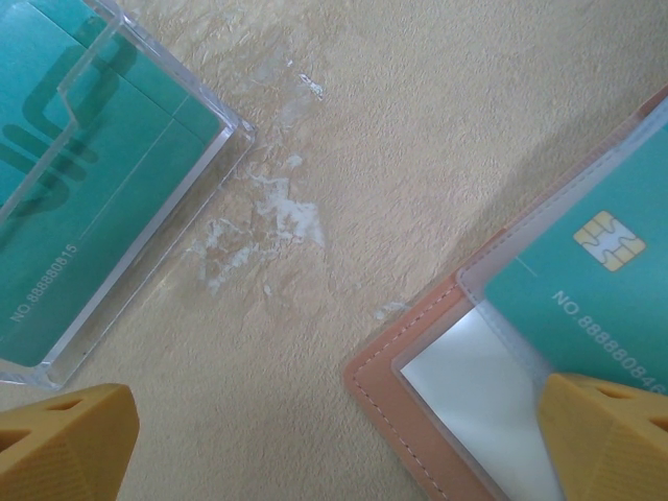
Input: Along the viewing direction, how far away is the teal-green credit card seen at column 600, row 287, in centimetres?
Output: 8.8 centimetres
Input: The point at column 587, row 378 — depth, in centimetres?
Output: 8.5 centimetres
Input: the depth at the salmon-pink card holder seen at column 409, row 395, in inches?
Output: 4.1 inches
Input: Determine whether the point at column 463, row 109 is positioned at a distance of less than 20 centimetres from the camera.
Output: Yes
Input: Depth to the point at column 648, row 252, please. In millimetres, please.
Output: 85 millimetres
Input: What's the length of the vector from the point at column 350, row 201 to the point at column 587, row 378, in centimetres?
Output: 7.2 centimetres
